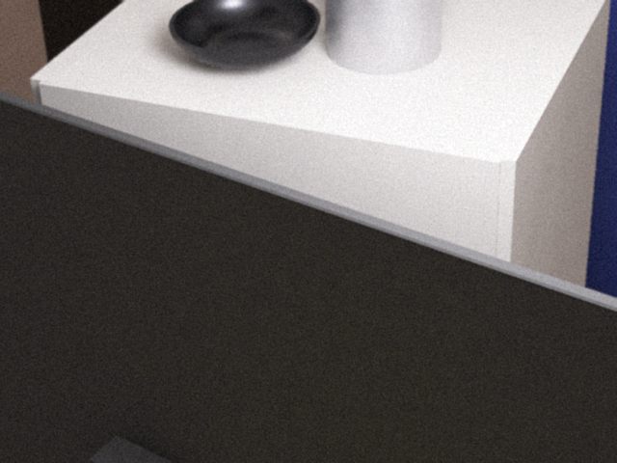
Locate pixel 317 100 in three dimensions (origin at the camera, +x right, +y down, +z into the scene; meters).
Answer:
(0.006, -0.083, 0.891)

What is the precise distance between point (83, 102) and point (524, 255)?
30.4 centimetres

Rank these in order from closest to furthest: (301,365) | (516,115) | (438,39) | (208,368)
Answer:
(301,365) < (208,368) < (516,115) < (438,39)

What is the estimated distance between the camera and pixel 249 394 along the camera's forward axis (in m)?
0.750

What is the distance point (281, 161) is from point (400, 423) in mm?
245

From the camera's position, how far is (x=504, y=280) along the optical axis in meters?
0.605

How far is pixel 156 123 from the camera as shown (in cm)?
90.4

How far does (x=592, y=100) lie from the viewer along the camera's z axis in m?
1.029

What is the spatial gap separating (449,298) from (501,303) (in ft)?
0.089

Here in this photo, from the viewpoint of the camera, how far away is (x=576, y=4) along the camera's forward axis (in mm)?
998

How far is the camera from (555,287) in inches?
23.29

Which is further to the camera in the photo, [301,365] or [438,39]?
[438,39]

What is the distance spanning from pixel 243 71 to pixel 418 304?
0.331m

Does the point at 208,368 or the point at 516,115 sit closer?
the point at 208,368

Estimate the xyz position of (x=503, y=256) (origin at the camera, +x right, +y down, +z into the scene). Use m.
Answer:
(0.120, 0.015, 0.858)

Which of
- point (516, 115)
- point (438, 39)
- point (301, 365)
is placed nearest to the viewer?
point (301, 365)

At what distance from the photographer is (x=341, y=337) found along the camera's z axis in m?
0.685

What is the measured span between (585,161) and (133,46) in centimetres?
34.8

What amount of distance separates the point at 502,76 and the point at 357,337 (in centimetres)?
29.5

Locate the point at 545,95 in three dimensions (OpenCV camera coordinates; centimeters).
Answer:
(14.9, -8.6, 88.4)

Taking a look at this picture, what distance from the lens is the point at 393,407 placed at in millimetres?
687

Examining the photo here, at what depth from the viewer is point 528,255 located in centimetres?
91.0
